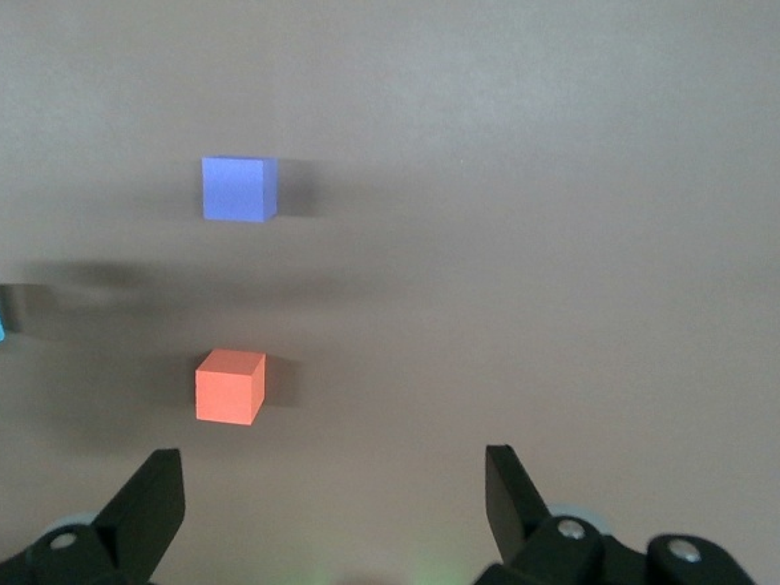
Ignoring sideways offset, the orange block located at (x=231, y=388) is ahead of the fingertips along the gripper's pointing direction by 37.9 cm.
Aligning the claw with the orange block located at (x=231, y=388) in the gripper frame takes 13.3 cm to the left and 11.5 cm down.
